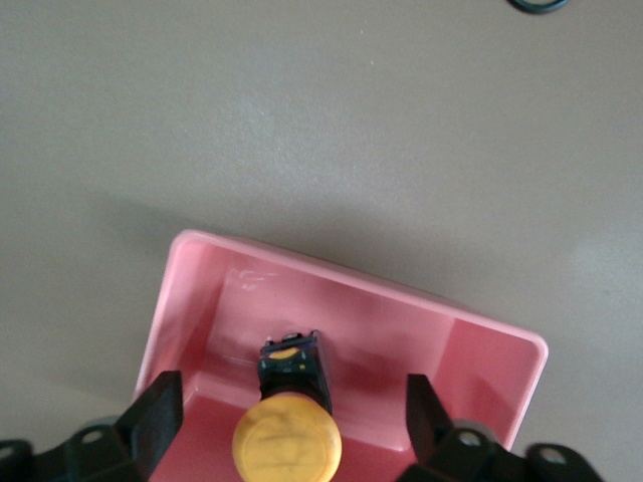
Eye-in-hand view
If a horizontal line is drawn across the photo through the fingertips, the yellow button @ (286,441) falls below it.
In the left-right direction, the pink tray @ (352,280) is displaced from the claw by 21 millimeters right.
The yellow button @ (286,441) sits 31 millimeters from the gripper's fingertips.
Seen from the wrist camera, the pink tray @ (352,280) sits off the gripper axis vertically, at 47 millimeters up.
